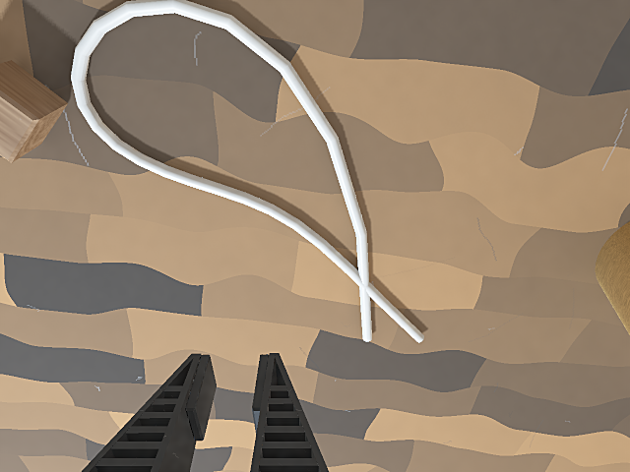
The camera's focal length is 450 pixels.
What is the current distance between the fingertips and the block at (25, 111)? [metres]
0.126 m
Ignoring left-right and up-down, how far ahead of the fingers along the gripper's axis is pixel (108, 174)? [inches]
4.0 in
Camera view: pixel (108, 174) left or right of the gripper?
Left
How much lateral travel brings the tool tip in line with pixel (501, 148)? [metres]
Right 0.101 m
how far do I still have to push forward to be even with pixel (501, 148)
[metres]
0.102 m
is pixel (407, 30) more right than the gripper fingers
Yes
